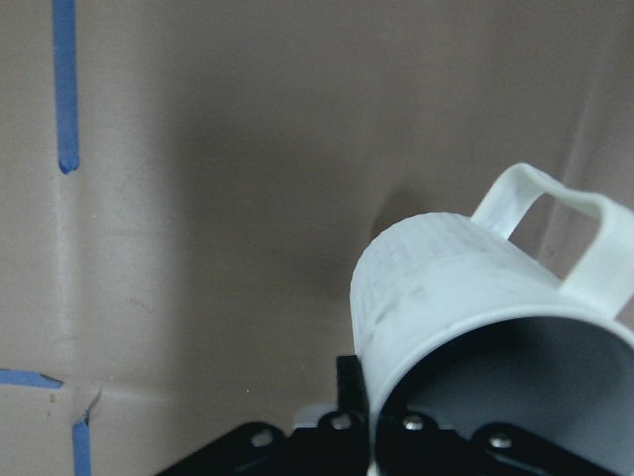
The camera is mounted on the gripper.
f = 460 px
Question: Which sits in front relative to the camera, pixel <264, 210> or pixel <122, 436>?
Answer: Pixel <264, 210>

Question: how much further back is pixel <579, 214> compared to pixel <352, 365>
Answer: 7.6 cm

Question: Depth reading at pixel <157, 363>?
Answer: 25.1 cm

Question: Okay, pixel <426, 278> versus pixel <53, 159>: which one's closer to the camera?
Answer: Pixel <426, 278>

